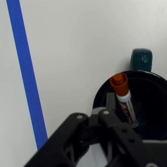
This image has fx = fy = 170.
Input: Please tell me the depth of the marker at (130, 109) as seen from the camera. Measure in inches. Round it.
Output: 8 in
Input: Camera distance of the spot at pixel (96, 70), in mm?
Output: 291 mm
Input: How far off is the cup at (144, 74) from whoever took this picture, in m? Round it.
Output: 0.18 m
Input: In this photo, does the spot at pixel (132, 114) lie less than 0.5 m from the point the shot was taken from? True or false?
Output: true
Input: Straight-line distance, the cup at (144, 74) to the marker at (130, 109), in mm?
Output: 48 mm
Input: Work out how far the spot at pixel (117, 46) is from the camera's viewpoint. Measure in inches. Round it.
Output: 11 in
